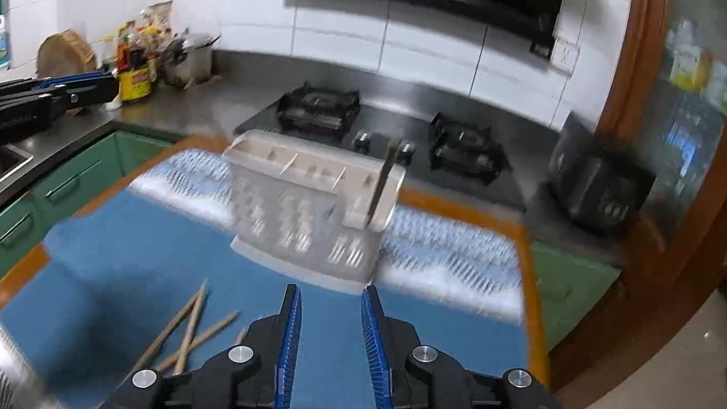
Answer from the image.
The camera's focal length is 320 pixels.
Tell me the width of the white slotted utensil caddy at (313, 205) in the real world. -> Roughly 18.5 cm.
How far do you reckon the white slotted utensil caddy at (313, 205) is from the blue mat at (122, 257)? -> Close to 28.2 cm.
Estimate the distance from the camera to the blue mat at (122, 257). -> 37.3 cm.
